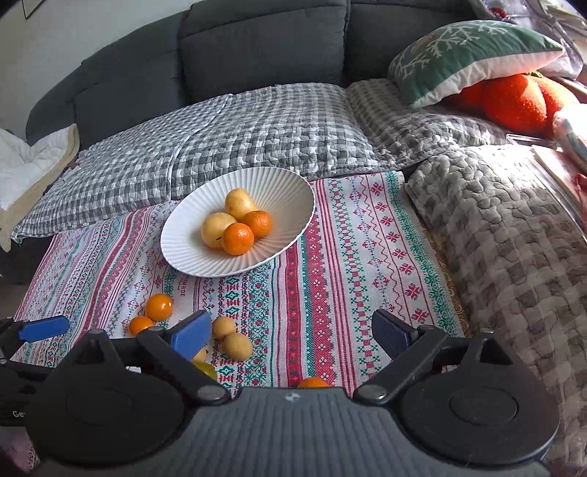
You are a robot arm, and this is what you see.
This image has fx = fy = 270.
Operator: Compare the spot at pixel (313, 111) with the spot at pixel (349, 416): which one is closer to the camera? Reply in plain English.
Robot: Between the spot at pixel (349, 416) and the spot at pixel (313, 111), the nearer to the camera turns out to be the spot at pixel (349, 416).
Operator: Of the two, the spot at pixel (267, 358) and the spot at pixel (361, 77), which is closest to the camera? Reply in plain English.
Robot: Out of the spot at pixel (267, 358) and the spot at pixel (361, 77), closest to the camera is the spot at pixel (267, 358).
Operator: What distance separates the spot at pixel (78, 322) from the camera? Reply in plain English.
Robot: Judging by eye, the spot at pixel (78, 322) is 30.9 cm from the camera.
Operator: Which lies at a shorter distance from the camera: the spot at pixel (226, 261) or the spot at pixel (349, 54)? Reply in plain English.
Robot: Measured from the camera, the closer of the spot at pixel (226, 261) and the spot at pixel (349, 54) is the spot at pixel (226, 261).
